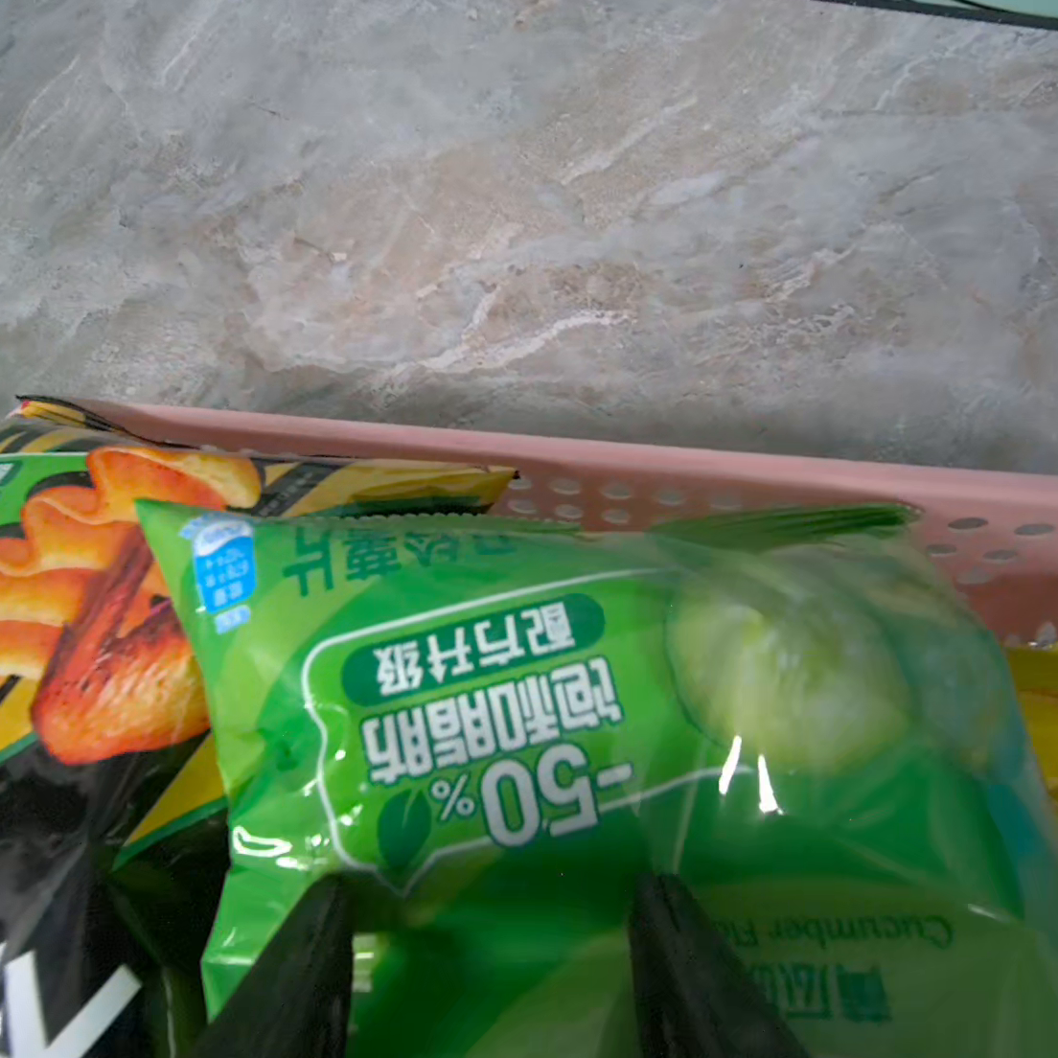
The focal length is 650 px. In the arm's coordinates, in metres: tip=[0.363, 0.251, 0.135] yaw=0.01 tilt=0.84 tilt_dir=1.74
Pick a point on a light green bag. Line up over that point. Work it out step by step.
Light green bag: at (540, 736)
Spot straight below the gripper: (486, 915)
Error right in the picture ≈ 0.010 m
Error up in the picture ≈ 0.023 m
Picture right, in the arm's axes = (cos(yaw), sin(yaw)) = (cos(0.01), sin(0.01)) = (1.000, 0.010)
Picture up, in the arm's axes = (-sin(yaw), cos(yaw)) = (-0.010, 1.000)
Move = error right × picture right + error up × picture up = 0.010 × (1.000, 0.010) + 0.023 × (-0.010, 1.000) = (0.010, 0.023) m
Target = tip + move = (0.363, 0.251) + (0.010, 0.023) = (0.373, 0.274) m
Distance to move = √(0.010² + 0.023²) = 0.025 m
Lined up already (within 0.02 m)? 0.025 ≥ 0.02, so no
